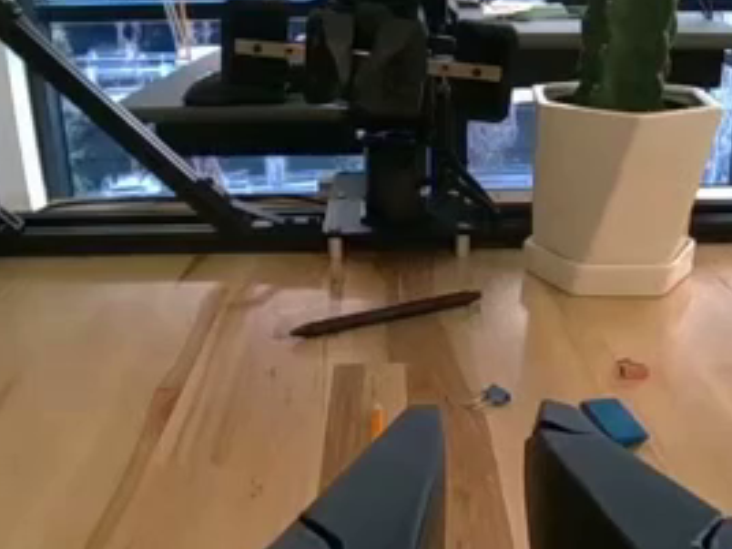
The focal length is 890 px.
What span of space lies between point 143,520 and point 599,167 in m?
0.391

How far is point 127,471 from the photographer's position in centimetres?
45.2

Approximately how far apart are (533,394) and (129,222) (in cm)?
42.4

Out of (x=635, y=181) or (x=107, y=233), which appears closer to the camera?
(x=635, y=181)

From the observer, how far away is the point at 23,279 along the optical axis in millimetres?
721

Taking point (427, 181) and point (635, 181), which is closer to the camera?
point (635, 181)

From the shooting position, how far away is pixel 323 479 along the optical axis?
0.440 meters

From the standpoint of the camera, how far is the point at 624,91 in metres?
0.627

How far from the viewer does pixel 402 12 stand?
0.562 m

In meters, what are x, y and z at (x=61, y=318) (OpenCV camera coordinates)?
(-0.216, 0.031, 0.644)

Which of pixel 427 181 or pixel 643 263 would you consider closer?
pixel 643 263

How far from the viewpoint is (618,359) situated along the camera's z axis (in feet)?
1.836

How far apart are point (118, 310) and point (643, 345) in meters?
0.372

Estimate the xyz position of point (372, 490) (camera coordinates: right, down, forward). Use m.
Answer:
(0.001, 0.019, 0.079)

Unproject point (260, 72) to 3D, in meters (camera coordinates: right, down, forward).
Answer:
(-0.067, -0.130, 0.580)

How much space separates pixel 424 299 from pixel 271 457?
0.217 metres

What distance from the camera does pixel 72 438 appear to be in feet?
1.588

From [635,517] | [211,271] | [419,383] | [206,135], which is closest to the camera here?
[635,517]

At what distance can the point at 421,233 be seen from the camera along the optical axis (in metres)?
0.765

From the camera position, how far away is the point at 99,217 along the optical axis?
2.643 ft

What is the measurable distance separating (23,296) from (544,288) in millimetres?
398

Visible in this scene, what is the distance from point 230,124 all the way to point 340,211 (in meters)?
0.360

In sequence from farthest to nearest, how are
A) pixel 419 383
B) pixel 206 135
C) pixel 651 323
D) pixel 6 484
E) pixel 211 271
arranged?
pixel 206 135, pixel 211 271, pixel 651 323, pixel 419 383, pixel 6 484
